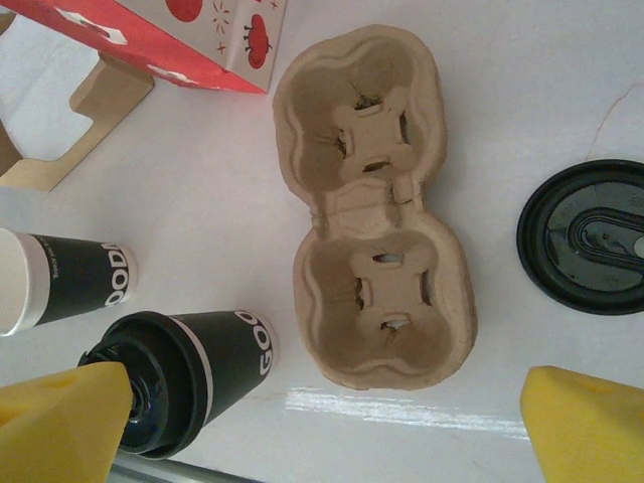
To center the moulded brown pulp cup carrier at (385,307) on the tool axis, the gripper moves 4 centimeters to the right and 9 centimeters down.
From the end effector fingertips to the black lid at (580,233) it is 20 centimeters.
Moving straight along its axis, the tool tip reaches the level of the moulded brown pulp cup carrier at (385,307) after 15 centimeters.
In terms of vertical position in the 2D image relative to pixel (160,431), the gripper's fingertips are further up.
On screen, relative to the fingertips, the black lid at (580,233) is higher.
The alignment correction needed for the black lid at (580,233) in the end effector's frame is 14 centimeters to the right and 2 centimeters down.
